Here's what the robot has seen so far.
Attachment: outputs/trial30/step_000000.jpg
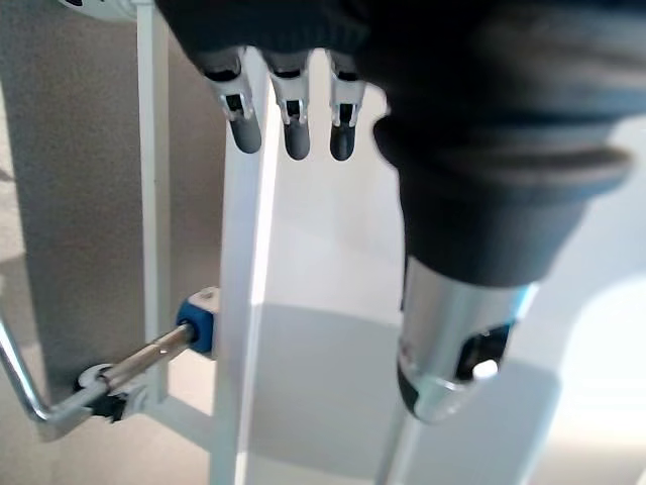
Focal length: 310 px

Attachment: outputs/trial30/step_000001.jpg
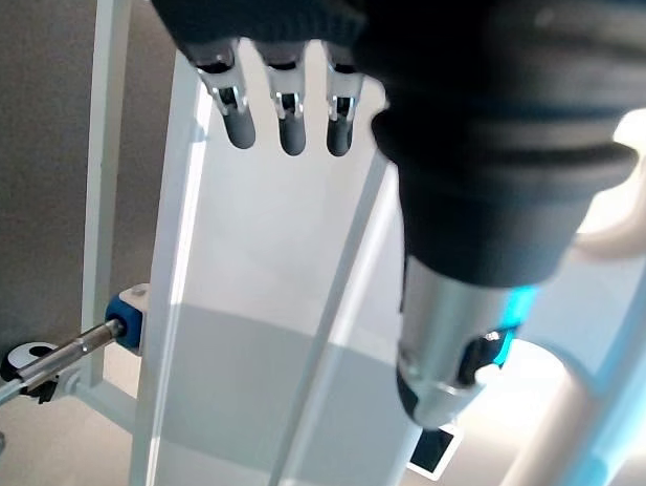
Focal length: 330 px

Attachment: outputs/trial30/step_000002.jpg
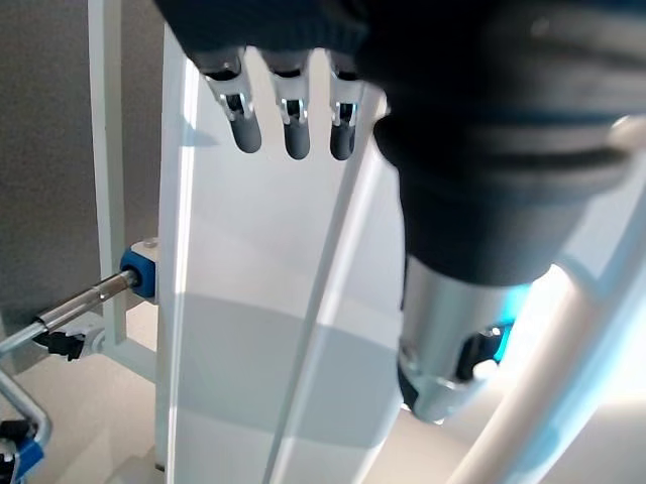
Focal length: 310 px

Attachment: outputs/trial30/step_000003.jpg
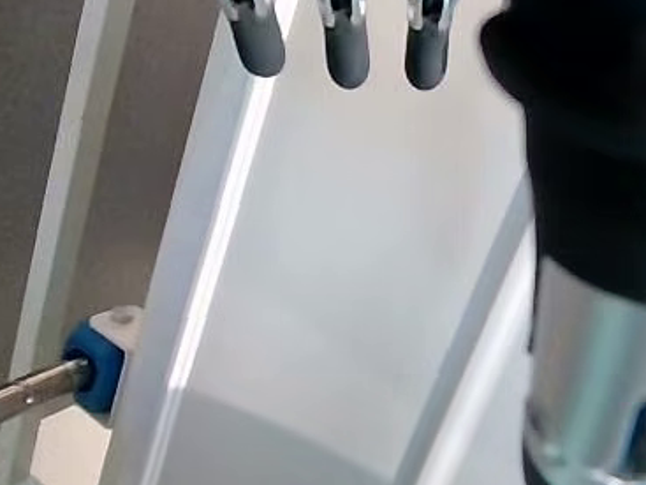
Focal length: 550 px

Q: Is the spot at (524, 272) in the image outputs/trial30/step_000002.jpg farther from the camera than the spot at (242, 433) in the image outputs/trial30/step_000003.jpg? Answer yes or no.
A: no
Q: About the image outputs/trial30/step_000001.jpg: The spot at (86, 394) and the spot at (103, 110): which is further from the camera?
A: the spot at (86, 394)
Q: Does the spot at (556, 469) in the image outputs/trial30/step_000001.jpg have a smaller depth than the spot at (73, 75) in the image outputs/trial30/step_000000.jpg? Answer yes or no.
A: yes
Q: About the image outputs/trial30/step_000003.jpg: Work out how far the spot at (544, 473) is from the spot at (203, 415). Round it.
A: about 18cm
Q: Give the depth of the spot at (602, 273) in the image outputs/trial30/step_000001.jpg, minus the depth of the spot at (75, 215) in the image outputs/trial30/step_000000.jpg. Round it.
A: -37cm
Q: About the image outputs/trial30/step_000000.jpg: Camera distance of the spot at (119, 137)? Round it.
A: about 54cm
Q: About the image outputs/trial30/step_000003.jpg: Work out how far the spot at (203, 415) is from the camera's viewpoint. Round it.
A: about 24cm
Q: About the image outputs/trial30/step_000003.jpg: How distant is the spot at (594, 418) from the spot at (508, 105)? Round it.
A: about 12cm
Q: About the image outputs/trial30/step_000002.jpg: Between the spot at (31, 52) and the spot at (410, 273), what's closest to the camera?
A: the spot at (410, 273)
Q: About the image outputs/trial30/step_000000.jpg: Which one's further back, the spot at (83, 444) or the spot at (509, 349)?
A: the spot at (83, 444)
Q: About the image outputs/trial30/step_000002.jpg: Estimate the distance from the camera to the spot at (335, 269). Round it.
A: about 19cm
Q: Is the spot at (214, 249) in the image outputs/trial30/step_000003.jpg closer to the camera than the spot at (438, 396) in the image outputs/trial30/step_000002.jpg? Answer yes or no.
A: no
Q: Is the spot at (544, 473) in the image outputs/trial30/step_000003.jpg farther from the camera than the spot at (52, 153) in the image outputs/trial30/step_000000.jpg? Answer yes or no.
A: no
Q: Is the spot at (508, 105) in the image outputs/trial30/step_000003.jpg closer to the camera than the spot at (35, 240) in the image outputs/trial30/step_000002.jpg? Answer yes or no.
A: yes
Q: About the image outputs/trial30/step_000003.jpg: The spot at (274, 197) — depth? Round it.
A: about 22cm
